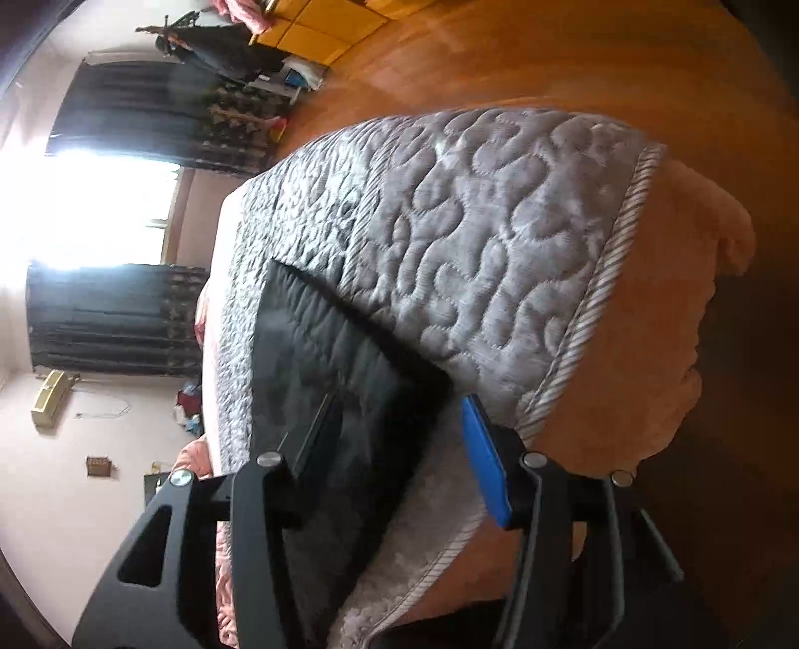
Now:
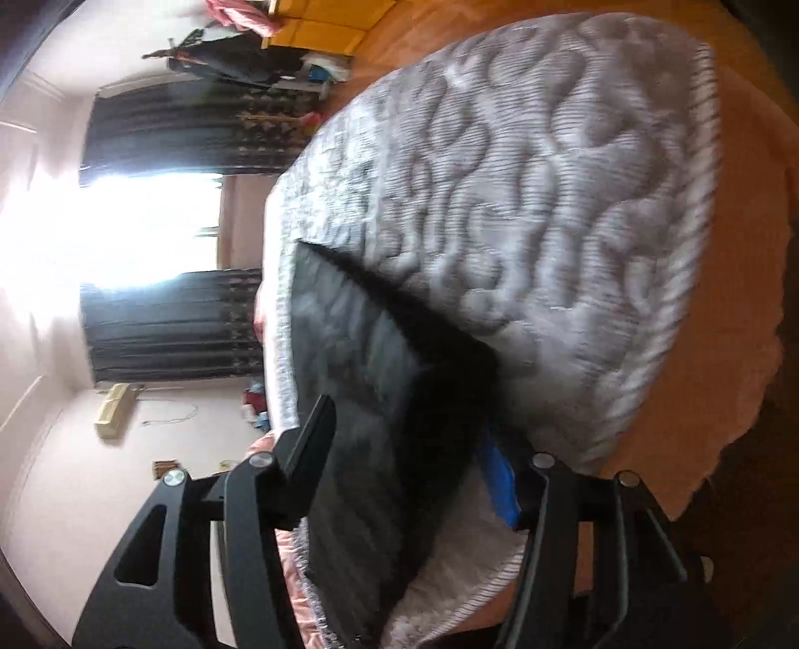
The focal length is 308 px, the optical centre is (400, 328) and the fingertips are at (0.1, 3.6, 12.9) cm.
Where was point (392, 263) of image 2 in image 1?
[364, 295]
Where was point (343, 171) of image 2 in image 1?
[323, 202]
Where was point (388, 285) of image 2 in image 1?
[362, 314]
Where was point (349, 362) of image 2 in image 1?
[331, 376]
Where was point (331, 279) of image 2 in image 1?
[313, 303]
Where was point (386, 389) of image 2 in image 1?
[370, 402]
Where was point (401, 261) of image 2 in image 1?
[372, 295]
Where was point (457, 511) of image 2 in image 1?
[405, 507]
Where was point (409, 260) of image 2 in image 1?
[379, 295]
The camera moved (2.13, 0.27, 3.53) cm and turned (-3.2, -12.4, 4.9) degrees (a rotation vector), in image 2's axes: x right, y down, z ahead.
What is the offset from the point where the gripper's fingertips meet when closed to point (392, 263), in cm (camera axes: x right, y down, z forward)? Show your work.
Match in image 1: (364, 295)
Lens distortion: small
Without the rotation = (364, 295) rotated by (3.2, 12.4, -4.9) degrees = (427, 278)
Disparity in x = 427 − 392 = 35 px
Pixels from centre = 427 − 400 = 27 px
Depth = (focal length × move right − pixels from centre × move ahead) ÷ disparity = (308 × 2.13 − 27 × 3.53) ÷ 35 = (656.04 − 95.31) ÷ 35 = 560.73 ÷ 35 = 16.0 cm
Right of the camera = (x − centre x) × depth ÷ focal length = (392 − 400) × 16.0 ÷ 308 = -0.4 cm
Down from the camera = (y − centre y) × depth ÷ focal length = (263 − 328) × 16.0 ÷ 308 = -3.4 cm
From the fingertips = (right, down, depth) − fingertips = (-0.4, -3.4, 16.0) − (0.1, 3.6, 12.9) = (-0.5, -7.0, 3.1) cm
Would the fingertips close on that exact spot? no
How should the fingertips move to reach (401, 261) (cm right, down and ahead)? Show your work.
Match in image 1: (372, 295)
Lens distortion: small
Without the rotation = (372, 295) rotated by (3.2, 12.4, -4.9) degrees = (435, 277)
Disparity in x = 435 − 401 = 34 px
Pixels from centre = 435 − 400 = 35 px
Depth = (focal length × move right − pixels from centre × move ahead) ÷ disparity = (308 × 2.13 − 35 × 3.53) ÷ 34 = (656.04 − 123.55) ÷ 34 = 532.49 ÷ 34 = 15.7 cm
Right of the camera = (x − centre x) × depth ÷ focal length = (401 − 400) × 15.7 ÷ 308 = 0.1 cm
Down from the camera = (y − centre y) × depth ÷ focal length = (261 − 328) × 15.7 ÷ 308 = -3.4 cm
From the fingertips = (right, down, depth) − fingertips = (0.1, -3.4, 15.7) − (0.1, 3.6, 12.9) = (0.0, -7.0, 2.8) cm
Would the fingertips close on that exact spot? no
